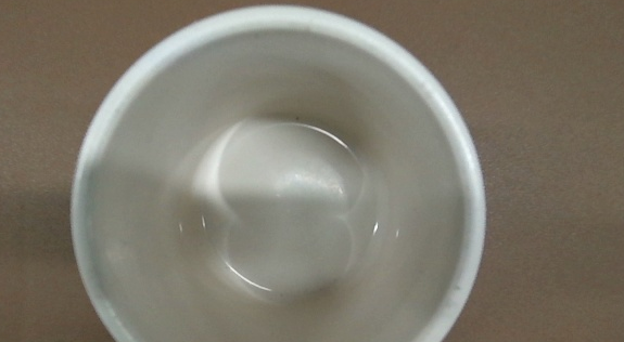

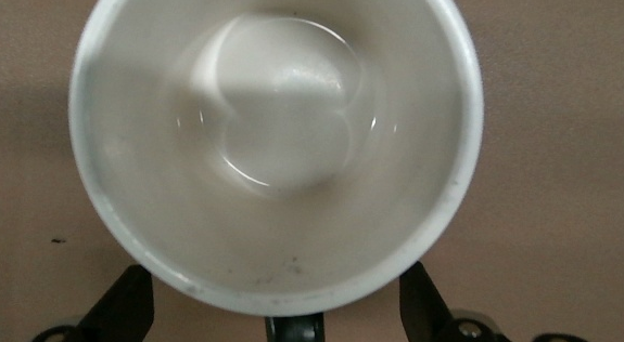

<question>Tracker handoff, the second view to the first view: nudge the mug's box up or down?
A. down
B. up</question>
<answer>A</answer>
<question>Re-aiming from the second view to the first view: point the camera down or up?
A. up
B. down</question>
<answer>A</answer>
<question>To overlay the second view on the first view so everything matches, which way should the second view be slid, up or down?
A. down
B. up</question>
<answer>A</answer>
